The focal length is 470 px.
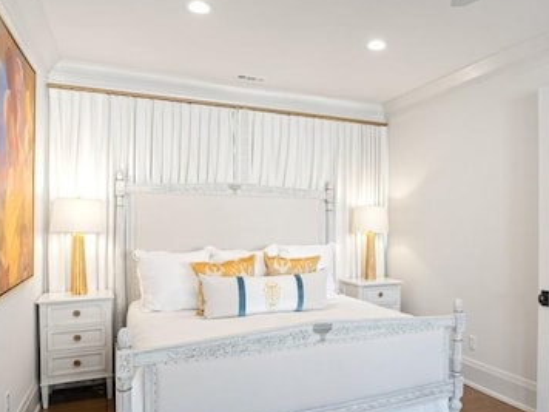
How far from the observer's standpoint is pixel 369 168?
5235 mm

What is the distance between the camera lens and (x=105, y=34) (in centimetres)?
366

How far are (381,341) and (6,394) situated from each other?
7.04 feet

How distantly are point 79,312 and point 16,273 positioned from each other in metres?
1.00

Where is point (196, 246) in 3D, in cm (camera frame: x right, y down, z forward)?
(-68, 37, 453)

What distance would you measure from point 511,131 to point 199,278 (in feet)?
8.82

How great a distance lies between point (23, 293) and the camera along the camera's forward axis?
3420 millimetres

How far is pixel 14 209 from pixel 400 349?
2.39 m

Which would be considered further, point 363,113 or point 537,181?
point 363,113

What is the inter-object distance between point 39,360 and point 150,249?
116 centimetres

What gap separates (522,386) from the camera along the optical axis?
3347 millimetres

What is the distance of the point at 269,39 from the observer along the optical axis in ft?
11.6

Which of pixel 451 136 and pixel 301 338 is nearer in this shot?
pixel 301 338

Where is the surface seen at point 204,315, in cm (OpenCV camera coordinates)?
(-49, 80, 356)

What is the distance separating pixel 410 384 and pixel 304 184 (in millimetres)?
2601

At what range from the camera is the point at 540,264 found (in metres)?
3.07

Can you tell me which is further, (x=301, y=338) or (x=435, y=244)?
(x=435, y=244)

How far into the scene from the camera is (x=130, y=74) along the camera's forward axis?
14.8 ft

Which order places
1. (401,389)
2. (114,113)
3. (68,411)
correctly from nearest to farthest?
1. (401,389)
2. (68,411)
3. (114,113)

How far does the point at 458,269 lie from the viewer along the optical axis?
13.4 feet

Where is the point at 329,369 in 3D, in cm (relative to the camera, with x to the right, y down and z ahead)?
(33, 95, 271)

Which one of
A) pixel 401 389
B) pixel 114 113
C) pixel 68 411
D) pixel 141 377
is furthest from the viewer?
pixel 114 113

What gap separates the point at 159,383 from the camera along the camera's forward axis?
243 centimetres
